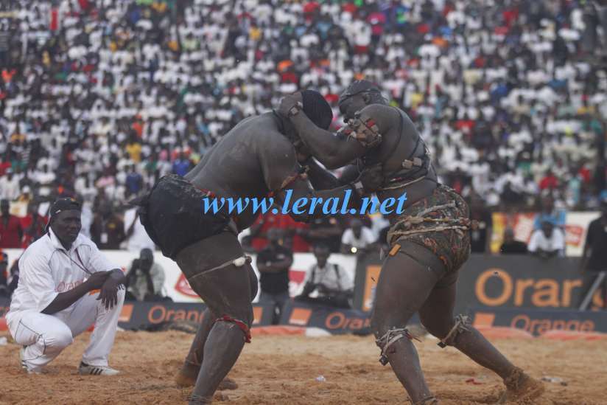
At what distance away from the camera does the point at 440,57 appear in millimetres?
27094

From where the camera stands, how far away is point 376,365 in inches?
371

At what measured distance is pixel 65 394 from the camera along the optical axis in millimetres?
7090

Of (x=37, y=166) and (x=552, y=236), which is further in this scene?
(x=37, y=166)

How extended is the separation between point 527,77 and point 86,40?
43.5 feet

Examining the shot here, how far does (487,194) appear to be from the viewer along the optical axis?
21734 mm

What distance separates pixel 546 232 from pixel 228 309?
9593 mm

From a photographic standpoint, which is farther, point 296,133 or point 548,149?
point 548,149

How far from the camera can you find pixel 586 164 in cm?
2281

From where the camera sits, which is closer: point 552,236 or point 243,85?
point 552,236

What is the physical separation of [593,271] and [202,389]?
9.16 m

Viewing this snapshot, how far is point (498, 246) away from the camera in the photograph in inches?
669

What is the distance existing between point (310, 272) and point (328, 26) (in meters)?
17.0

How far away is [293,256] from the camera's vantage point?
14.2 meters

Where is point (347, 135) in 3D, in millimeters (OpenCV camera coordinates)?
(287, -439, 6215)

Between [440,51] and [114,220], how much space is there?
13.9m

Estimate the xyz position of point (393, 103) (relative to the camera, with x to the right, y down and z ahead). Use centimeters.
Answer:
(245, -270, 2598)

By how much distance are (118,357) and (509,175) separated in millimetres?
14488

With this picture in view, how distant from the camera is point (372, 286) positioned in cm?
1379

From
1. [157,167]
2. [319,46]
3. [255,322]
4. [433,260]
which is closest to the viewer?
[433,260]

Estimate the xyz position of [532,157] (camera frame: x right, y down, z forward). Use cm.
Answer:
(556, -109, 2306)

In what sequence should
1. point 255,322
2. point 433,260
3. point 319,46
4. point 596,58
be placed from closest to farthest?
point 433,260
point 255,322
point 596,58
point 319,46

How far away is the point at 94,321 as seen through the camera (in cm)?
855
